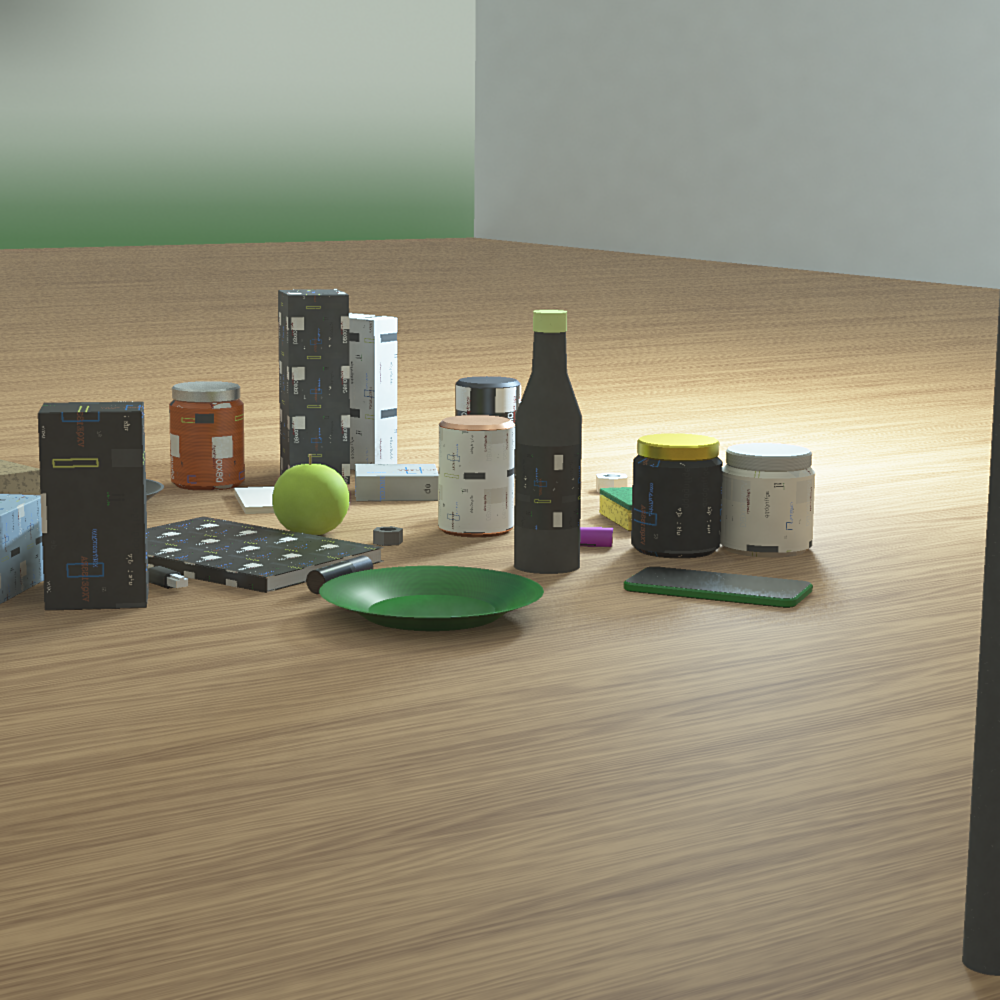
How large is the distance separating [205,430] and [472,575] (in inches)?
21.75

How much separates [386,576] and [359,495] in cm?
42.4

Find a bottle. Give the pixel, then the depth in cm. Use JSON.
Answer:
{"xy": [548, 457], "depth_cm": 172.3}

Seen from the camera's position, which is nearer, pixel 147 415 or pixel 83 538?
pixel 83 538

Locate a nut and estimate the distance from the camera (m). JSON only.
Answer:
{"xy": [388, 536], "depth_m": 1.852}

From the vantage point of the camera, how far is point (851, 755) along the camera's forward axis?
1243 millimetres

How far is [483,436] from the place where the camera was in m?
1.87

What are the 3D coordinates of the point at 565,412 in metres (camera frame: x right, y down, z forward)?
(0.058, -0.077, 1.722)

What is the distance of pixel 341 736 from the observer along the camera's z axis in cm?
127.2

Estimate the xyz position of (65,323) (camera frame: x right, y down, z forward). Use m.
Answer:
(-0.868, -0.353, 3.909)

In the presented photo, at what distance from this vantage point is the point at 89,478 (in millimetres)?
1579

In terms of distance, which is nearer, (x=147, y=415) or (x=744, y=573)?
(x=744, y=573)

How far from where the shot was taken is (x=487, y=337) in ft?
12.20

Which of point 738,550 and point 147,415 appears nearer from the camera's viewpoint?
point 738,550

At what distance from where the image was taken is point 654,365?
3.30m

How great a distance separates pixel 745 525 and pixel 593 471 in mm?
473

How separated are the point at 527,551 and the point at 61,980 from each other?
0.89 m

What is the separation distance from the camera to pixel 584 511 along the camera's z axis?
2030 mm

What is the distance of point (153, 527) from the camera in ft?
6.11
